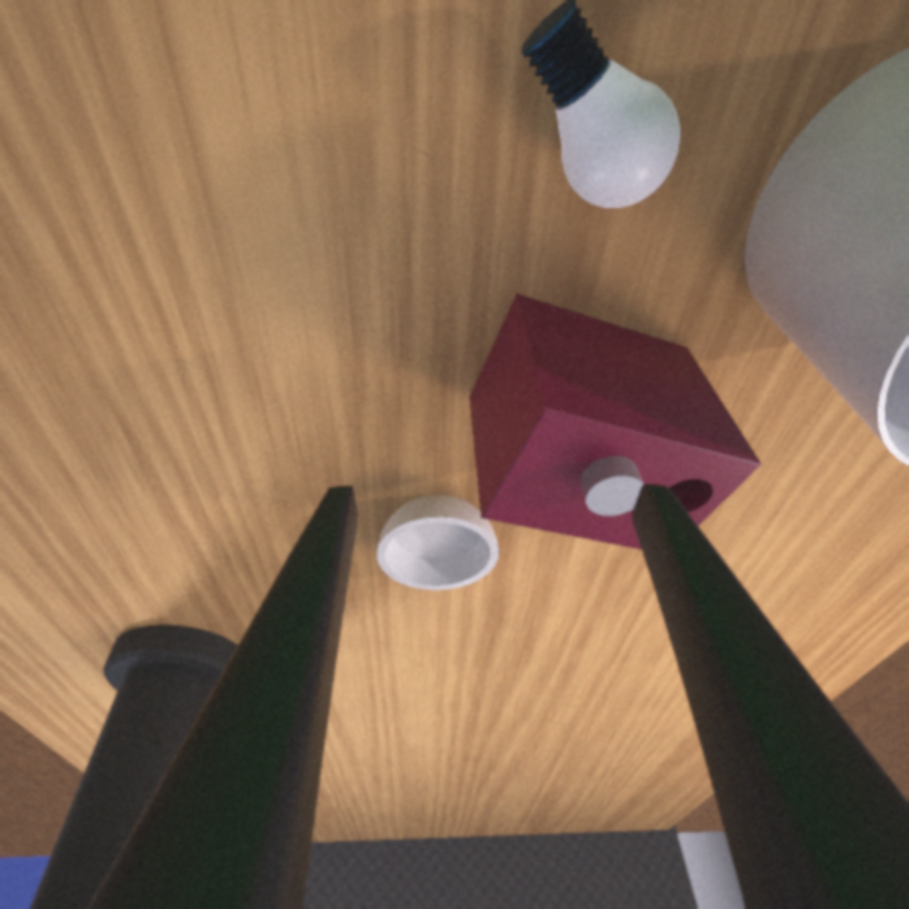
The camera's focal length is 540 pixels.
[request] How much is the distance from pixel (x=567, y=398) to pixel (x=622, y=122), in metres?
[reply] Approx. 0.07 metres
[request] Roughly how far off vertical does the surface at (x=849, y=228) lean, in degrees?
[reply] Approx. 0°
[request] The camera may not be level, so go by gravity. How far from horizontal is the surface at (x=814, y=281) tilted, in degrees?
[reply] Approx. 90°
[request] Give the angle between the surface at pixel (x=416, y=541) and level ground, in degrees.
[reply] Approx. 0°
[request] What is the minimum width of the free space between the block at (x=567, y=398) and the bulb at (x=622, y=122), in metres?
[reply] Approx. 0.04 metres
